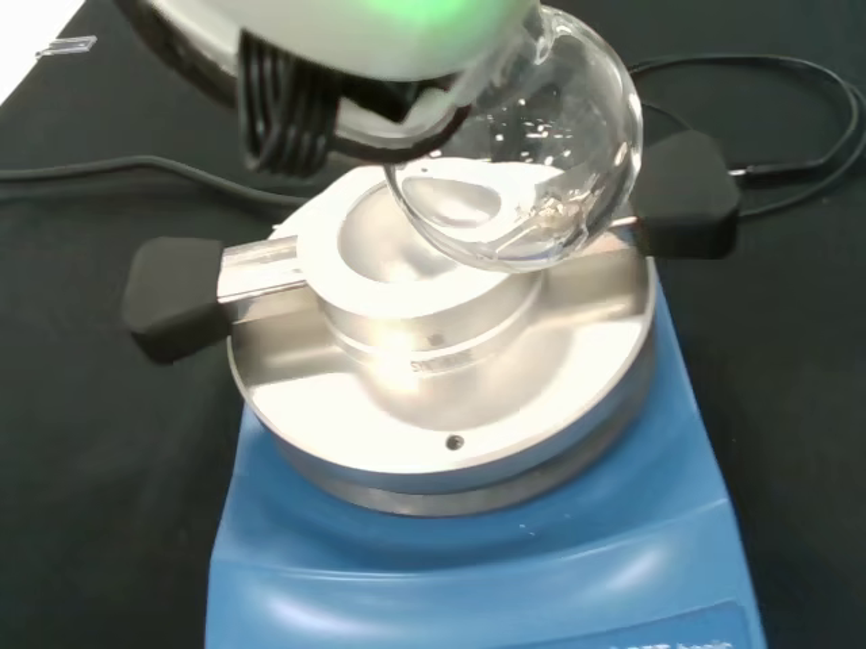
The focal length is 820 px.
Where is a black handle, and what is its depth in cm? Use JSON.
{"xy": [176, 318], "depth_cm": 25.3}
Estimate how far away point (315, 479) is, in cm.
25.9
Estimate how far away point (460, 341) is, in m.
0.244
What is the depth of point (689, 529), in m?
0.238
